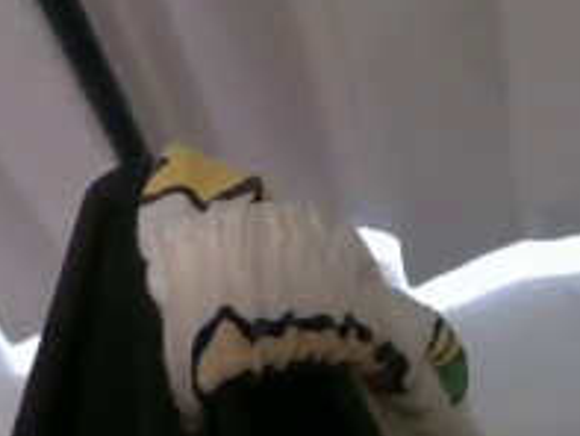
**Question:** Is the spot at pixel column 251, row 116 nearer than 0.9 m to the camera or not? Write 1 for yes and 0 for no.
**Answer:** 0

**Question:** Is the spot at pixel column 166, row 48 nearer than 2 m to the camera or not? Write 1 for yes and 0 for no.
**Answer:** 1

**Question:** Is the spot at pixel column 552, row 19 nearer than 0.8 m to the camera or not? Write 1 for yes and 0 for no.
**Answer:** 0

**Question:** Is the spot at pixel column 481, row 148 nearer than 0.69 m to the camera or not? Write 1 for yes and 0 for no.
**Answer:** 0

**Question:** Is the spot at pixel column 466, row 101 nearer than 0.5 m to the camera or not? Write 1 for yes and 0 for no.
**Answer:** 0

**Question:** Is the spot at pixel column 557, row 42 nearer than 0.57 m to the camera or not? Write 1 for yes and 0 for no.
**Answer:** 0

